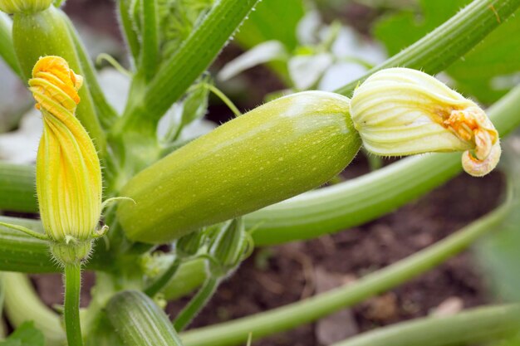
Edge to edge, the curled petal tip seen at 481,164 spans 2.0 centimetres.
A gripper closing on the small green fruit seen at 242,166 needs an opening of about 4.8 centimetres.
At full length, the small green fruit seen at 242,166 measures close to 13.1 centimetres.
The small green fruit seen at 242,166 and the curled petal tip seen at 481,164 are 12.4 centimetres apart.
